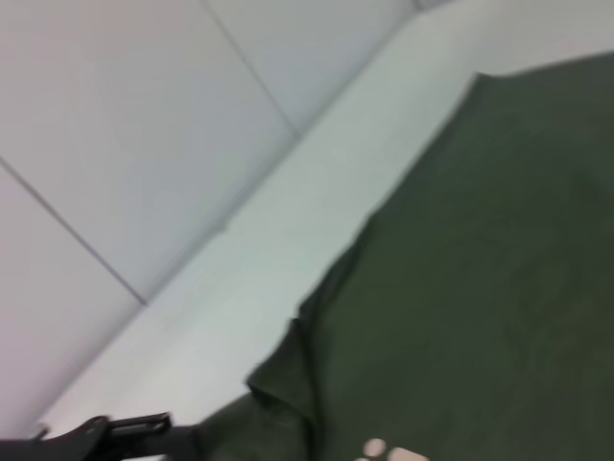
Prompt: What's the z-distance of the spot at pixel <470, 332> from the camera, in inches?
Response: 16.9 in

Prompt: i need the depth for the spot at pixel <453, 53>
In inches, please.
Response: 34.3 in

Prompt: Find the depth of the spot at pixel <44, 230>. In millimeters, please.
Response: 790 mm

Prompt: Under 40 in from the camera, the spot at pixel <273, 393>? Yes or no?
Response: yes

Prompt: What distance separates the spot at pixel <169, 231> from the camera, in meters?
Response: 0.893 m

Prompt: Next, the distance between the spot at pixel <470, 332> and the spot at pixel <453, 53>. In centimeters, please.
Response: 56.6 cm

